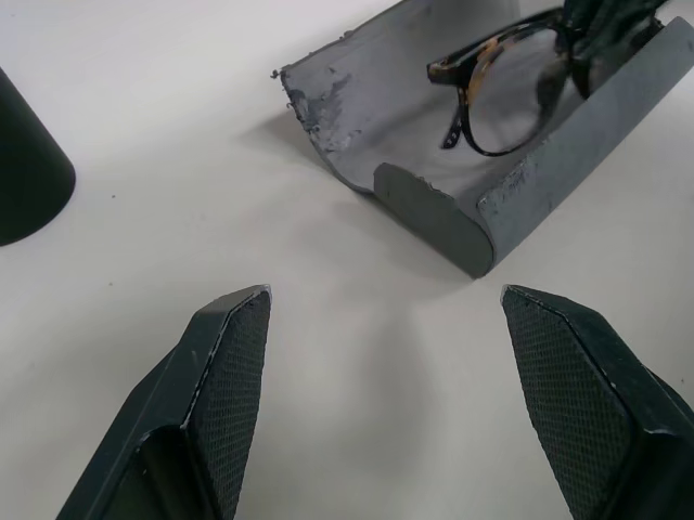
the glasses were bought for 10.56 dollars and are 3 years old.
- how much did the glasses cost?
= the glasses cost 10.56 dollars.
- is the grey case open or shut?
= it's open
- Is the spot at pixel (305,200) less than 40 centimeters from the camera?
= Yes.
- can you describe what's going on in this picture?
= a pair of dark, tortoiseshell-look glasses is sitting in a worn grey case on a white surface, with something dark over one end of them. two black gripper fingers with textured pads reach in from the bottom, with nothing between them. part of a dark rounded object shows at the left edge.
